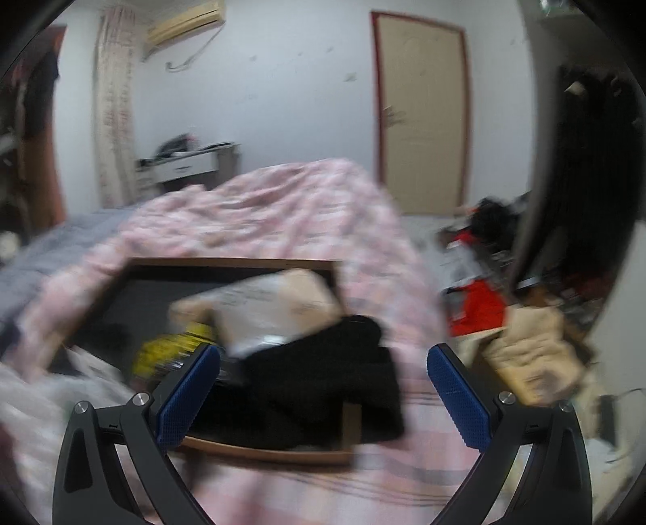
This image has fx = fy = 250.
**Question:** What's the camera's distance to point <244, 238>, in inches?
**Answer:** It's roughly 16.6 inches from the lens.

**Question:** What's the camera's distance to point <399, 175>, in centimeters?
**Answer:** Close to 192.4 centimeters.

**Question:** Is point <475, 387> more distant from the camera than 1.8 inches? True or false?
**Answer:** true

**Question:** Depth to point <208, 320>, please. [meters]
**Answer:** I'd estimate 0.179 meters.

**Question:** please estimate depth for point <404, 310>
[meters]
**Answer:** About 0.272 meters.

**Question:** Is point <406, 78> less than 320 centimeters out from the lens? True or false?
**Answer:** true

